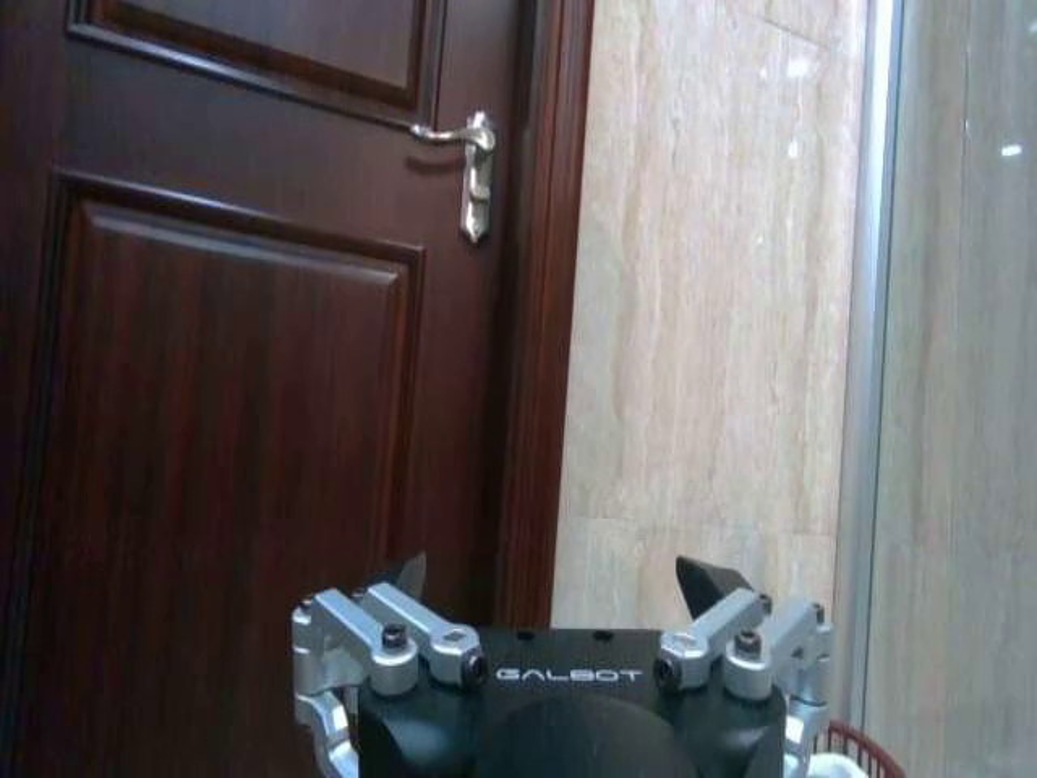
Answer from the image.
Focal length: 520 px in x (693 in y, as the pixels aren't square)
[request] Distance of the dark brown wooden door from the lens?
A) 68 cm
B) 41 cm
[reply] A
